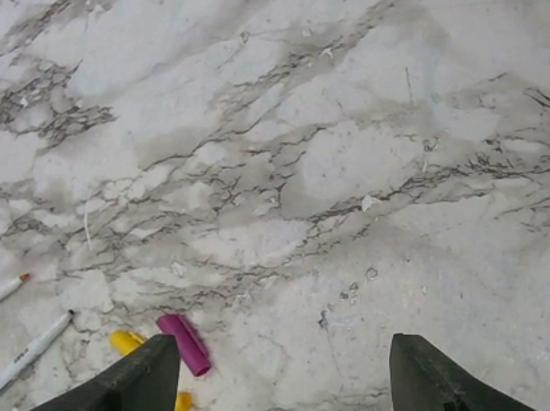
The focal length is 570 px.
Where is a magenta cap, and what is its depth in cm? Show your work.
Pixel: (177, 320)
Endpoints: (167, 315), (207, 371)
Size in pixels = √((207 - 167)² + (371 - 315)²) = 69 px
Actual size ≈ 4.0 cm
Distance from the camera = focal length × actual size / size in pixels = 570 × 4.0 / 69 = 33.0 cm
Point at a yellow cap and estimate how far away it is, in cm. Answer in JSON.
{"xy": [119, 337], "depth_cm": 34.5}
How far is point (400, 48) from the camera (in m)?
0.302
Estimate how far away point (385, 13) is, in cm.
30.8
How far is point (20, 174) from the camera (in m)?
0.407
